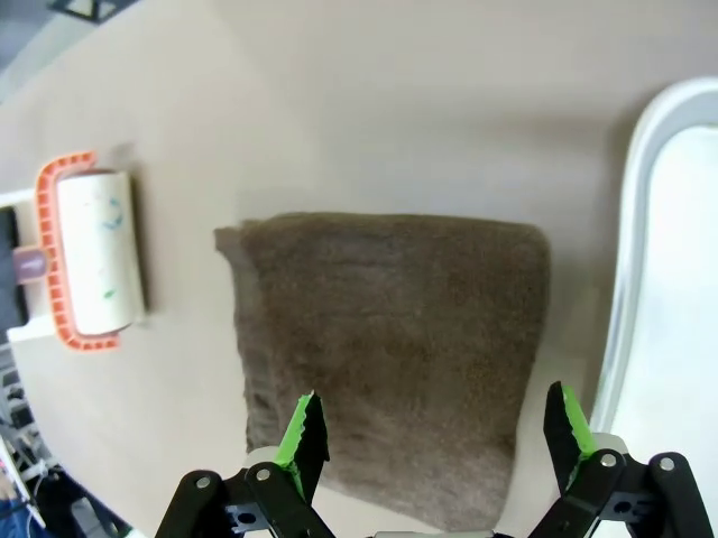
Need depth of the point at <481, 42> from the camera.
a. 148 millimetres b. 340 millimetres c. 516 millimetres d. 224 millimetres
a
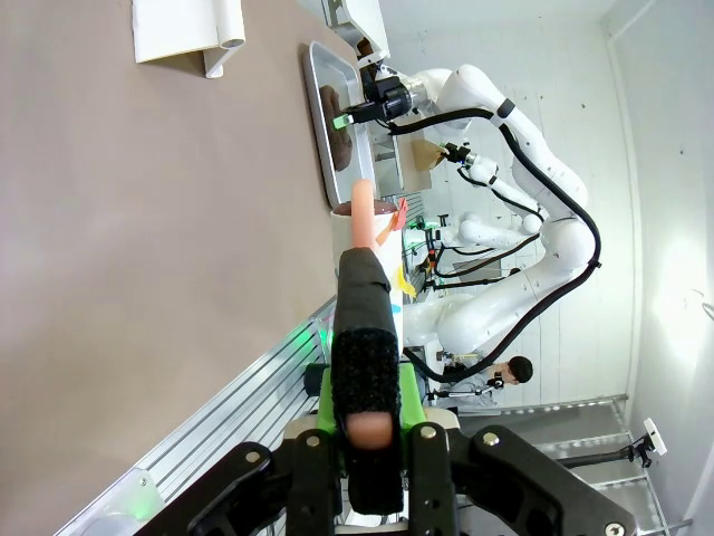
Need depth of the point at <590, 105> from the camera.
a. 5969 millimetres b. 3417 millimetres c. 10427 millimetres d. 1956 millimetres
b
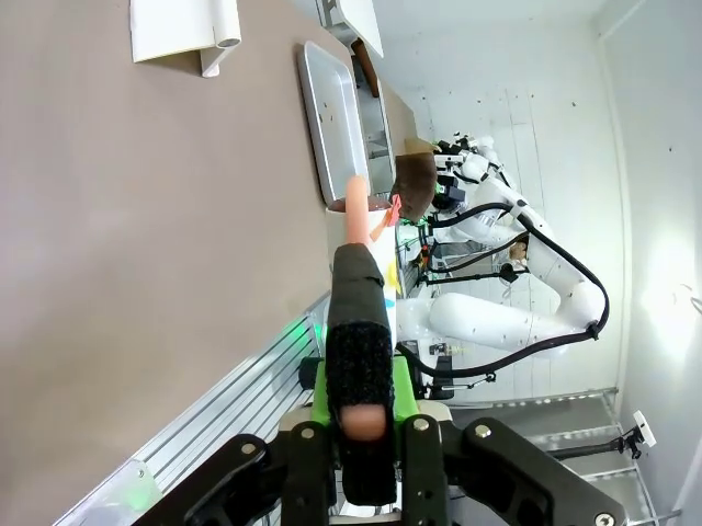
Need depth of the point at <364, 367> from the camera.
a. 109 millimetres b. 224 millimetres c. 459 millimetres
a
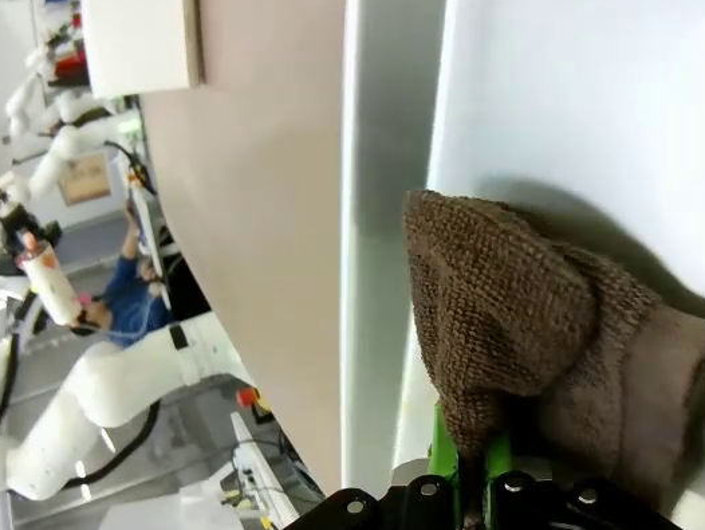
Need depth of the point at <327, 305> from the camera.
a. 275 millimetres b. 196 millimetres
a
